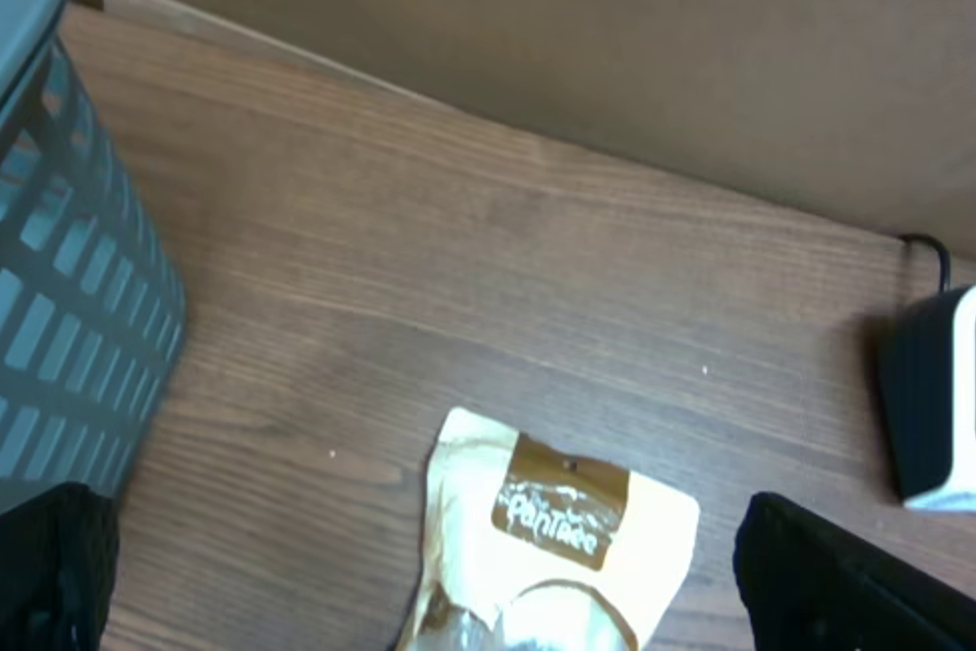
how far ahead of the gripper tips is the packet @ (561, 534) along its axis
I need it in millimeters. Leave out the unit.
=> 194
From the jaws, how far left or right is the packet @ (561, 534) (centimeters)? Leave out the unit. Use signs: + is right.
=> 8.0
